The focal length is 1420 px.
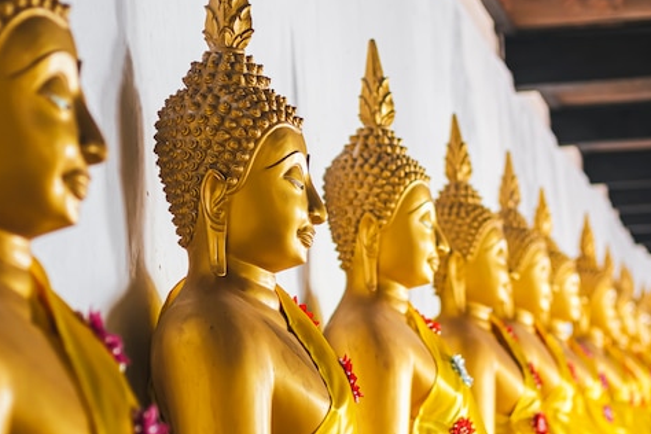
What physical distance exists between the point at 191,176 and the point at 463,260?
1.49 metres

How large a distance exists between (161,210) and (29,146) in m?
0.84

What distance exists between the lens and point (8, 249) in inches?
58.3

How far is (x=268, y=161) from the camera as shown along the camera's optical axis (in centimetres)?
201

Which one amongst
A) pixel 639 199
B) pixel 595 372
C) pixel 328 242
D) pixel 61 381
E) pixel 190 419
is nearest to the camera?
pixel 61 381

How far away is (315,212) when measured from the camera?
2.05 metres

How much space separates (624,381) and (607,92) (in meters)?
2.75

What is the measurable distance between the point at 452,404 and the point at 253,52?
0.79 m

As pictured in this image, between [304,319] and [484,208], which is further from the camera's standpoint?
[484,208]

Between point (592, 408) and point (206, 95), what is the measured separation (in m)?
2.55

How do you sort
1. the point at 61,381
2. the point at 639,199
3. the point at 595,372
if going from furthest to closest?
1. the point at 639,199
2. the point at 595,372
3. the point at 61,381

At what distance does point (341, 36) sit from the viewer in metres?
3.41

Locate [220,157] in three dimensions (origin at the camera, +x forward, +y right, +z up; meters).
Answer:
(1.98, -0.15, 0.08)

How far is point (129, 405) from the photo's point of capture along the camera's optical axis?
1576mm

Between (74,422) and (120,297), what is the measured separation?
0.64 meters

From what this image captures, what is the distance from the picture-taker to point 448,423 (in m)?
2.82

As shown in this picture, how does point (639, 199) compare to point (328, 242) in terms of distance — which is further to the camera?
point (639, 199)

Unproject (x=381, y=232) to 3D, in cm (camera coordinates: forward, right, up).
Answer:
(275, 11, -3)

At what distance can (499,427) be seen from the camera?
10.9 feet

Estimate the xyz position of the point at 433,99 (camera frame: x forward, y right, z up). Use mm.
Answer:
(4456, 338, 368)

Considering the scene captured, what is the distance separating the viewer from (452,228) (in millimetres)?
3390

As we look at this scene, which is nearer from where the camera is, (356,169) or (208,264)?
(208,264)

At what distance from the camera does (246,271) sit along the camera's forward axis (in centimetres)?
205
